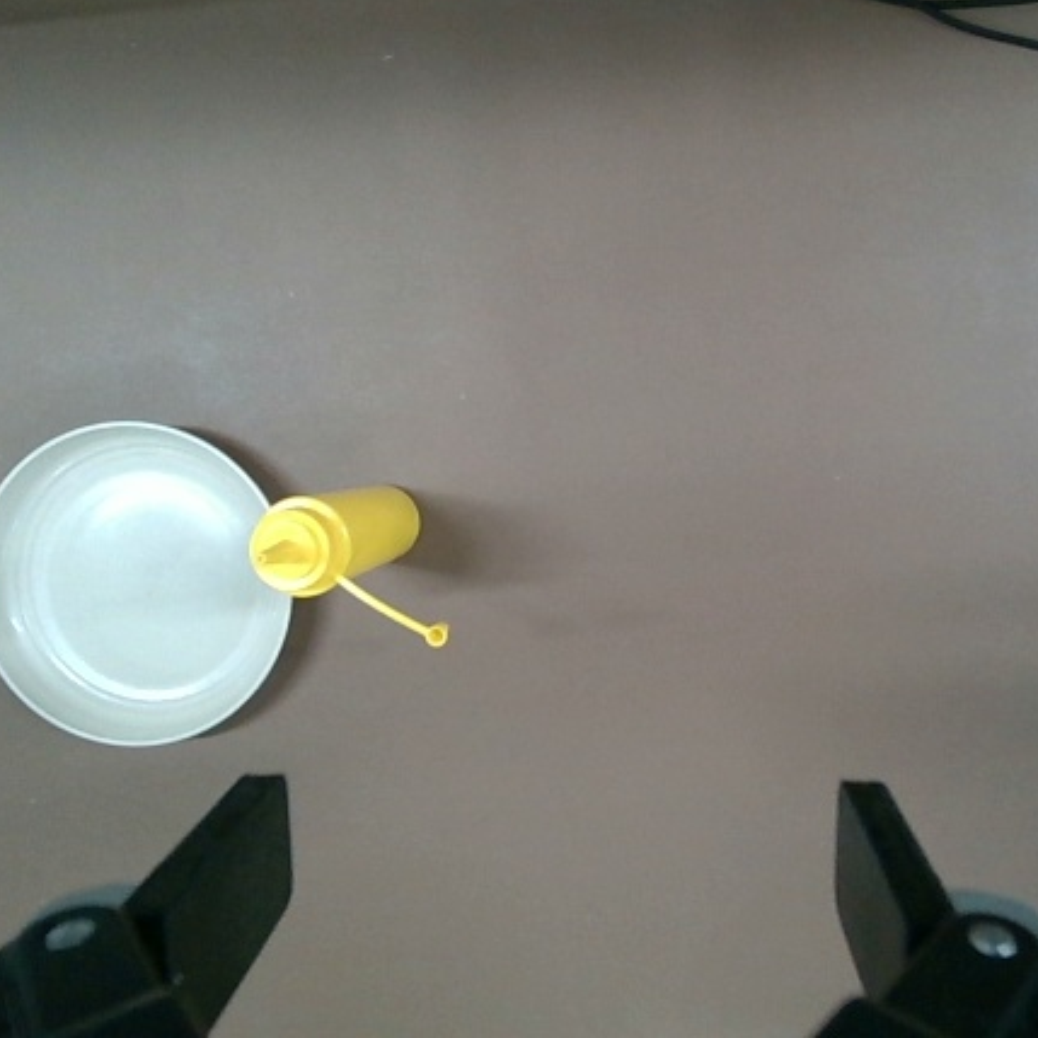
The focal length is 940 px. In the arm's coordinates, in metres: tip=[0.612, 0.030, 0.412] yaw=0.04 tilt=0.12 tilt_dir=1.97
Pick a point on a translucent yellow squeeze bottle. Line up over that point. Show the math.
Translucent yellow squeeze bottle: pixel (313, 543)
Going straight down, the gripper lands at: (637, 556)
Gap right in the picture ≈ -0.147 m
Gap up in the picture ≈ 0.022 m
Picture right, in the arm's axes = (cos(yaw), sin(yaw)) = (cos(0.04), sin(0.04)) = (0.999, 0.040)
Picture up, in the arm's axes = (-sin(yaw), cos(yaw)) = (-0.040, 0.999)
Move = gap right × picture right + gap up × picture up = -0.147 × (0.999, 0.040) + 0.022 × (-0.040, 0.999) = (-0.148, 0.016) m
Goal = tip + move = (0.612, 0.030) + (-0.148, 0.016) = (0.464, 0.046) m
Distance to move = √((-0.148)² + 0.016²) = 0.149 m
Lined up already (within 0.02 m)? 0.149 ≥ 0.02, so no
